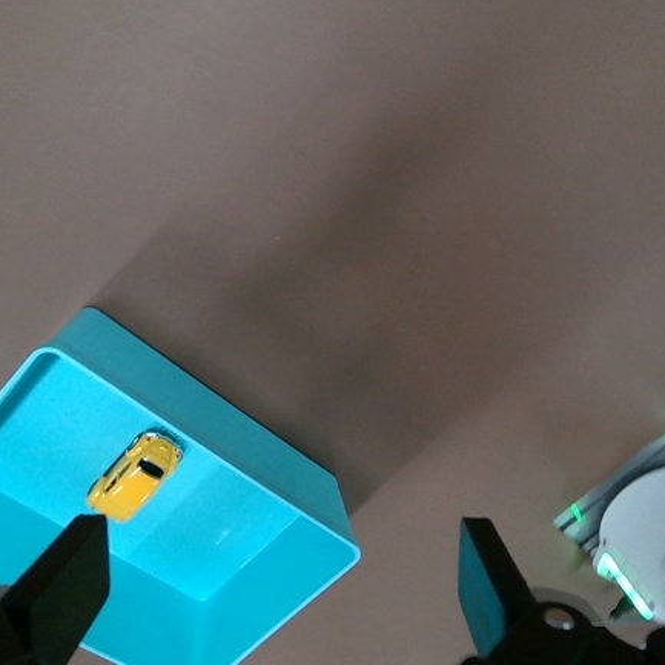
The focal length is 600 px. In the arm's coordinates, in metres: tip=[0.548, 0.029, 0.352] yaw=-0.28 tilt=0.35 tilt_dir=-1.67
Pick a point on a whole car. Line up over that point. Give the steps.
Whole car: at (135, 475)
Spot straight below the gripper: (280, 198)
Offset right in the picture ≈ -0.142 m
Offset up in the picture ≈ -0.234 m
Picture right, in the arm's axes = (cos(yaw), sin(yaw)) = (cos(-0.28), sin(-0.28)) = (0.961, -0.276)
Picture up, in the arm's axes = (-sin(yaw), cos(yaw)) = (0.276, 0.961)
Move = offset right · picture right + offset up · picture up = -0.142 · (0.961, -0.276) + (-0.234) · (0.276, 0.961) = (-0.201, -0.186) m
New position = tip + move = (0.548, 0.029) + (-0.201, -0.186) = (0.347, -0.157) m
Distance to move = √((-0.201)² + (-0.186)²) = 0.274 m
Already lined up (within 0.02 m)? 0.274 ≥ 0.02, so no
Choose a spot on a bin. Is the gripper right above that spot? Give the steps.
Bin: at (275, 458)
Spot straight below the gripper: (280, 198)
Offset right in the picture ≈ -0.016 m
Offset up in the picture ≈ -0.223 m
Picture right, in the arm's axes = (cos(yaw), sin(yaw)) = (cos(-0.28), sin(-0.28)) = (0.961, -0.276)
Picture up, in the arm's axes = (-sin(yaw), cos(yaw)) = (0.276, 0.961)
Move = offset right · picture right + offset up · picture up = -0.016 · (0.961, -0.276) + (-0.223) · (0.276, 0.961) = (-0.077, -0.210) m
New position = tip + move = (0.548, 0.029) + (-0.077, -0.210) = (0.471, -0.181) m
Distance to move = √((-0.077)² + (-0.210)²) = 0.224 m
Lined up (within 0.02 m)? 0.224 ≥ 0.02, so no
